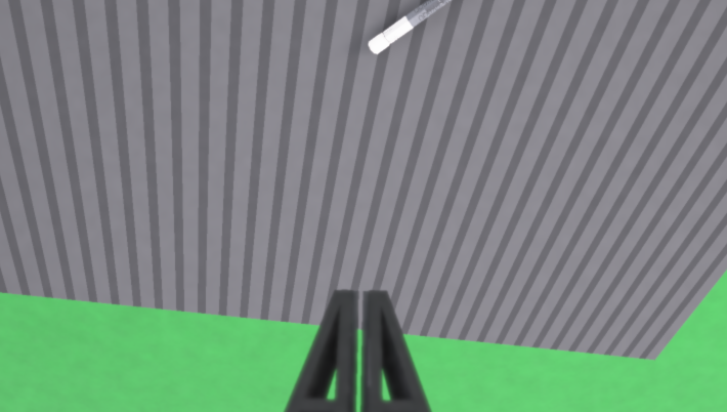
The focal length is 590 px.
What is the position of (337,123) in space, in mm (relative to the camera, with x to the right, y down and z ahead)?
(-16, -50, 360)

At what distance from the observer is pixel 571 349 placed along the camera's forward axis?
19.93 inches

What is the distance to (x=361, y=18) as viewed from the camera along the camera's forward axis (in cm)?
31.8

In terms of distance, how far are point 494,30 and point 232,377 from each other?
156.9 cm

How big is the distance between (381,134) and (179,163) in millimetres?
130

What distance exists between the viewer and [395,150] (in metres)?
0.373

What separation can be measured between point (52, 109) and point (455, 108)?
240mm

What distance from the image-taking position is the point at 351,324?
117 mm

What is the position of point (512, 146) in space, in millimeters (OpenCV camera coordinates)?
(94, -38, 372)

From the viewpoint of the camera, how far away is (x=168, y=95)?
1.135ft

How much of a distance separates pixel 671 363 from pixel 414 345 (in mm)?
749

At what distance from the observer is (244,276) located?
44.3 centimetres

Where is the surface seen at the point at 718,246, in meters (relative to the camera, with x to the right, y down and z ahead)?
(0.260, 0.029, 0.430)

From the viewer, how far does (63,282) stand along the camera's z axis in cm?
44.5

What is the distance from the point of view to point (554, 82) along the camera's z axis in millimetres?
344

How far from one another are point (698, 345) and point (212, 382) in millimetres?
1380

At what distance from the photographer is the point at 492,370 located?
1703mm
